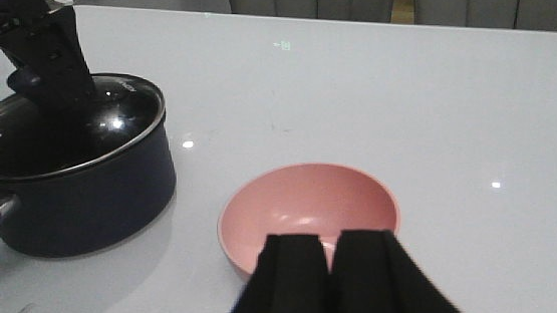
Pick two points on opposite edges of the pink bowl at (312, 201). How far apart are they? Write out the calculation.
Actual span: about 13.6 cm
Edges: (218, 226), (396, 205)
Apparent span = sqrt((396 - 218)^2 + (226 - 205)^2) = 179 px
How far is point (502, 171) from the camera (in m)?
0.501
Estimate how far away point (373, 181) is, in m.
0.401
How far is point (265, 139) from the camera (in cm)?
57.4
